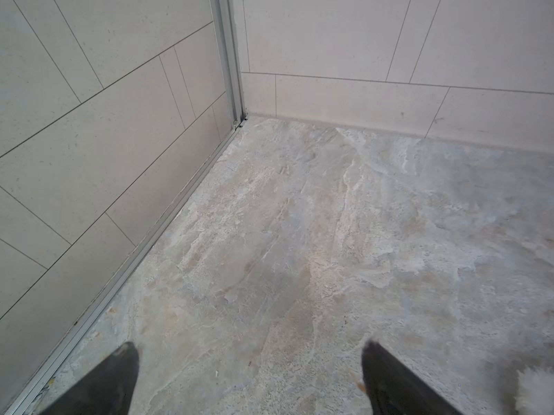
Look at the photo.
the spot at (257, 259) or the spot at (148, 132) farther away ... The spot at (148, 132).
sensor-to-spot at (222, 288) distance ... 0.287m.
viewer distance to the spot at (522, 201) ... 0.370m.
